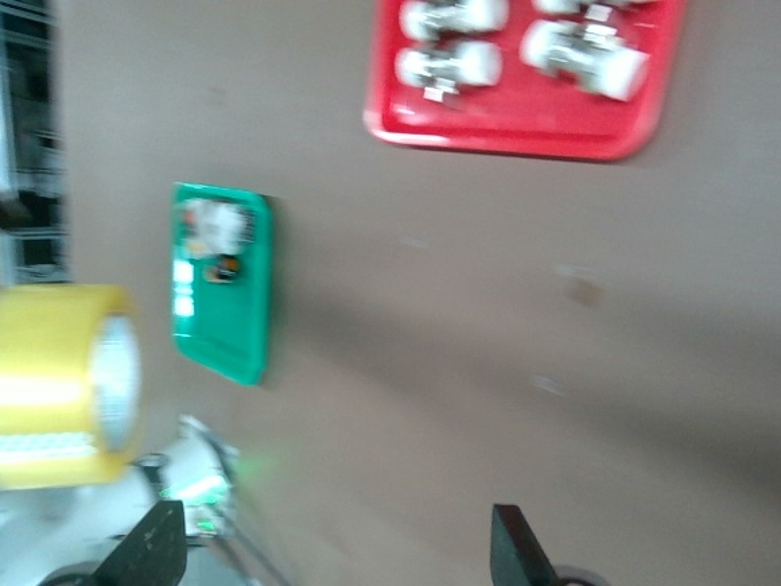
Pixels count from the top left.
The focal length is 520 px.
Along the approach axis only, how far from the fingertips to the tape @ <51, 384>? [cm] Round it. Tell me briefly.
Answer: The approach-axis offset between the TCP and the tape @ <51, 384> is 14 cm.
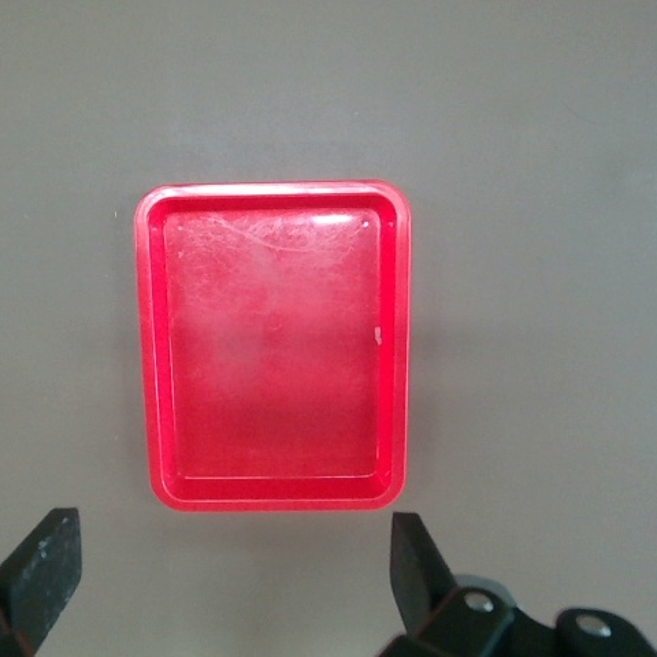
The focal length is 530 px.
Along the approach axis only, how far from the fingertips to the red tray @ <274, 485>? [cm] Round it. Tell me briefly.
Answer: The approach-axis offset between the TCP and the red tray @ <274, 485> is 39 cm.
